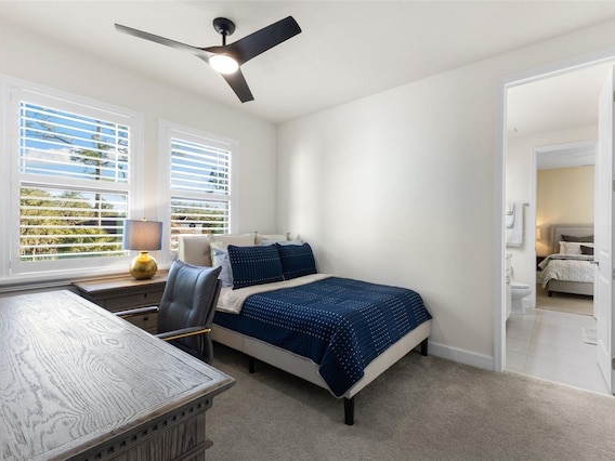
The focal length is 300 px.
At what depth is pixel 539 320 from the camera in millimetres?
3903

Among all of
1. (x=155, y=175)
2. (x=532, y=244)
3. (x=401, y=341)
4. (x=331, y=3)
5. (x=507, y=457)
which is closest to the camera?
(x=507, y=457)

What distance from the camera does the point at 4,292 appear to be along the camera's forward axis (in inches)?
94.3

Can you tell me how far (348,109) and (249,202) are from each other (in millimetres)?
1729

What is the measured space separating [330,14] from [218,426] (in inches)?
111

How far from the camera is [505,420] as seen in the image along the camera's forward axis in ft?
6.19

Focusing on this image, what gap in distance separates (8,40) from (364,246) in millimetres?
3515

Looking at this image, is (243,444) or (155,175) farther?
(155,175)

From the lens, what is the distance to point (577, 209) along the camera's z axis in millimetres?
6103

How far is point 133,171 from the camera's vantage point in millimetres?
3052

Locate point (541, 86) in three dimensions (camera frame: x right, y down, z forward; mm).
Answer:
(2446, -1505, 3082)

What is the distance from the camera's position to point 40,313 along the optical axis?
5.03 ft

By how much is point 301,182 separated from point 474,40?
2417 mm

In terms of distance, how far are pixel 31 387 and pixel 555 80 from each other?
14.1ft

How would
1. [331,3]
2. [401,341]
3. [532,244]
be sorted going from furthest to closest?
[532,244]
[401,341]
[331,3]

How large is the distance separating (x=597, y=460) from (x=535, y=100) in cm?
344

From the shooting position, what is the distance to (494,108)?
8.43 feet

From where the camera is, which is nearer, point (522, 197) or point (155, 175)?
point (155, 175)

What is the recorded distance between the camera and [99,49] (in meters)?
2.69

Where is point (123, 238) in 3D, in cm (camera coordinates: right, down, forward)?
(-163, 7, 279)

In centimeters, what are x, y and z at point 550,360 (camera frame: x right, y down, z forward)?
(225, 121, 273)

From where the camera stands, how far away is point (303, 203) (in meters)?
4.12

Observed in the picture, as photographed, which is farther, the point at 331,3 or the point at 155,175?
the point at 155,175
